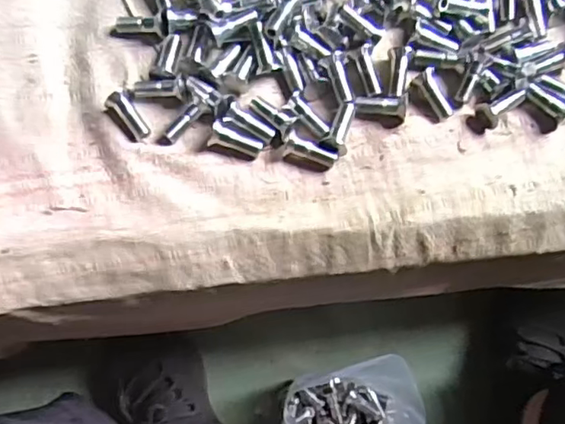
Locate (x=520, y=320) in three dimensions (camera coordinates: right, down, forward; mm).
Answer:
(253, 115, 632)

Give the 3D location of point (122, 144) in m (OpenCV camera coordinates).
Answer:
(-0.108, -0.046, 0.403)

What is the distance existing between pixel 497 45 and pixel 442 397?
1.291 feet

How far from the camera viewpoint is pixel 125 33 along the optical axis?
0.43 meters

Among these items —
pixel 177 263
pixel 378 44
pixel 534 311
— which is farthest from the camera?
pixel 534 311

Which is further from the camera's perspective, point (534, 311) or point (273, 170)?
point (534, 311)

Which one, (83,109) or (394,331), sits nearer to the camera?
(83,109)

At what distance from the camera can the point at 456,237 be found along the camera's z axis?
401 mm

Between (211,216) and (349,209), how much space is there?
89 mm

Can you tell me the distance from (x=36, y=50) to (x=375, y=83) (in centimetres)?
24.3

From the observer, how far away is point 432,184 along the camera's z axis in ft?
1.30

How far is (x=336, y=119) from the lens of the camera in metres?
0.40

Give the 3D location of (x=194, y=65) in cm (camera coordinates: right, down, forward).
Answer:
(-6.1, -10.2, 41.7)

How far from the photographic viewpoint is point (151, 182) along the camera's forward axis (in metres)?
0.39

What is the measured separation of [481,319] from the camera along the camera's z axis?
25.74 inches

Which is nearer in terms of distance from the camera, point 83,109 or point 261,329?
point 83,109

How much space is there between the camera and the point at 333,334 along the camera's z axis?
0.66m

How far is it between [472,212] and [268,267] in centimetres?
14.0

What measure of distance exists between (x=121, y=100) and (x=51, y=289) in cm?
13.3

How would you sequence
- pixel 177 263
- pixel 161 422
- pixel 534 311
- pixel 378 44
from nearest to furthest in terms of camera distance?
pixel 177 263
pixel 378 44
pixel 161 422
pixel 534 311

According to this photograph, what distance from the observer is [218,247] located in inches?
15.03

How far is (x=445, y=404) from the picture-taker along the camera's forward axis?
646 millimetres

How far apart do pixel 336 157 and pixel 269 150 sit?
46 mm
